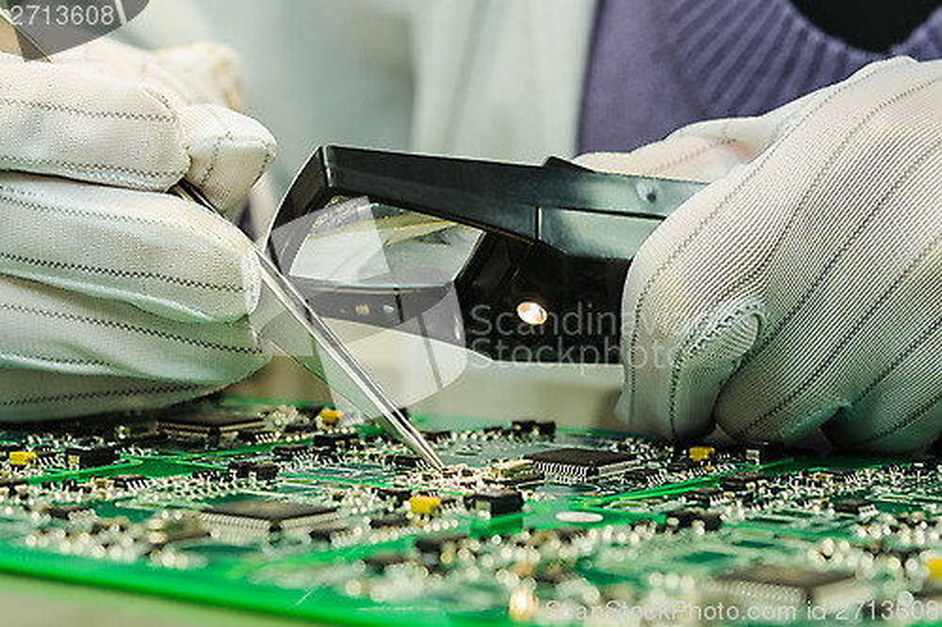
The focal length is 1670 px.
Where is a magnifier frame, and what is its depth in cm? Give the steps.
Location: (515, 251)
Edge pixels: (285, 198), (628, 266)
Size in pixels = sqrt((628 - 285)^2 + (266 - 198)^2) = 350 px
Actual size ≈ 7.1 cm
Depth = focal length * actual size / size in pixels = 1670 * 7.1 / 350 = 33.9 cm
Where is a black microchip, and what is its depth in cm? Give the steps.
Location: (268, 514)
Edge pixels: (200, 514), (336, 514)
Size in pixels = 336 - 200 = 136 px
Actual size ≈ 2.0 cm
Depth = focal length * actual size / size in pixels = 1670 * 2.0 / 136 = 24.6 cm
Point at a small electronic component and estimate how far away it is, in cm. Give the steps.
Location: (790, 586)
Edge pixels: (716, 582), (865, 590)
Size in pixels = sqrt((865 - 716)^2 + (590 - 582)^2) = 149 px
Actual size ≈ 2.0 cm
Depth = focal length * actual size / size in pixels = 1670 * 2.0 / 149 = 22.4 cm
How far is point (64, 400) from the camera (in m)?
0.356
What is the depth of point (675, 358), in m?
0.320
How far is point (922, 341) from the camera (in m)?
0.320
